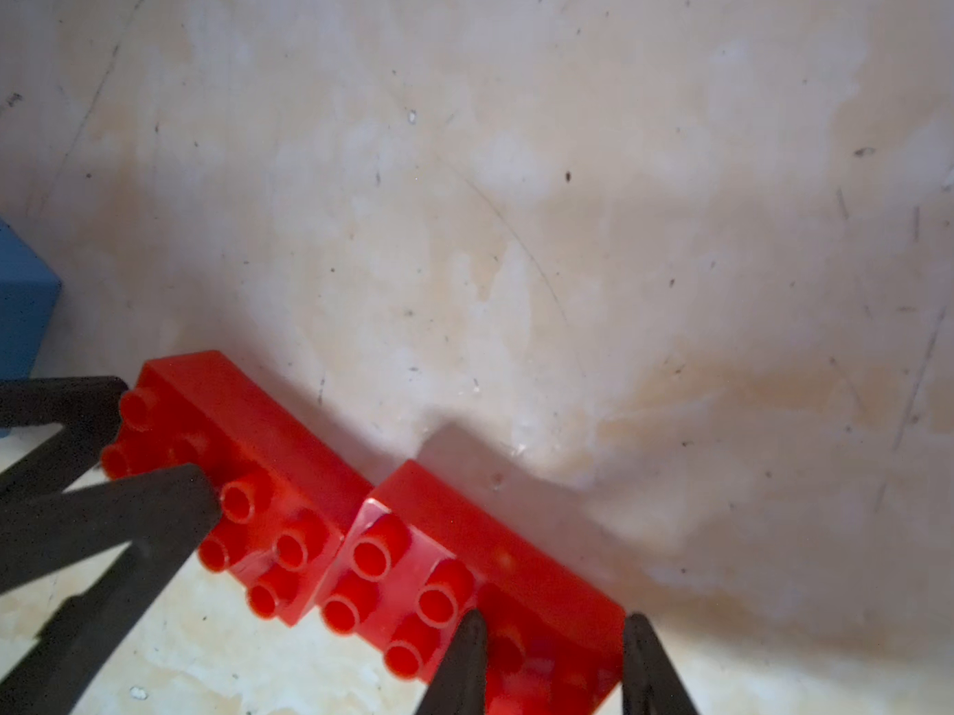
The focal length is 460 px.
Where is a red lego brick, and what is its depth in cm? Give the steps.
Position in the image: (196, 414)
Endpoints: (131, 390), (329, 563)
Span in the image = sqrt((329 - 131)^2 + (563 - 390)^2) = 263 px
Real span: about 6.0 cm
Distance = focal length * real span / span in the image = 460 * 6.0 / 263 = 10.5 cm
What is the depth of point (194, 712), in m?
0.160
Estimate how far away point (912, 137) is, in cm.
8.5
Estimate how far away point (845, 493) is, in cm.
9.7
